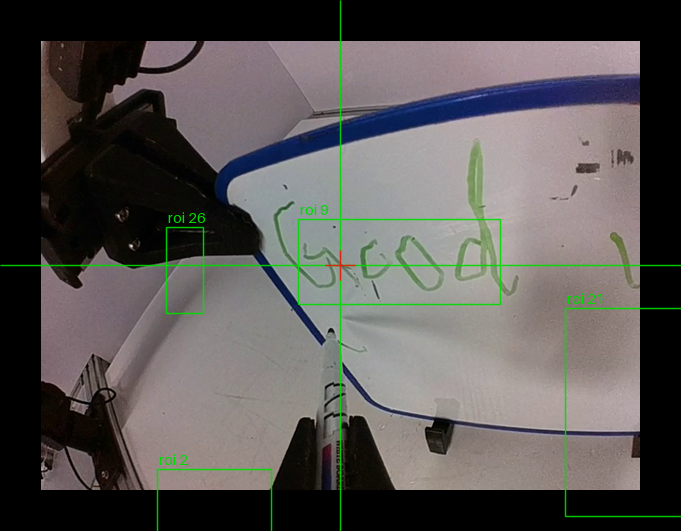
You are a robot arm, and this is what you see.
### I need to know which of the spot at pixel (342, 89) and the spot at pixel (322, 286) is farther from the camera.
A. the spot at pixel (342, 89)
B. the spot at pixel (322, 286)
A. the spot at pixel (342, 89)

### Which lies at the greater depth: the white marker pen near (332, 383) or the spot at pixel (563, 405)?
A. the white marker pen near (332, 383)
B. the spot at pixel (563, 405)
B. the spot at pixel (563, 405)

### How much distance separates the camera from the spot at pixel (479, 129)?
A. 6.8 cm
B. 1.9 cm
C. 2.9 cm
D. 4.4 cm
A. 6.8 cm

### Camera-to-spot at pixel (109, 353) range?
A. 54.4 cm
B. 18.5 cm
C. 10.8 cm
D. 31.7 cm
A. 54.4 cm

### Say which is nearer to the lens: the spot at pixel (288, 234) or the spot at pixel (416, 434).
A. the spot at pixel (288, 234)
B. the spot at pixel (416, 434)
A. the spot at pixel (288, 234)

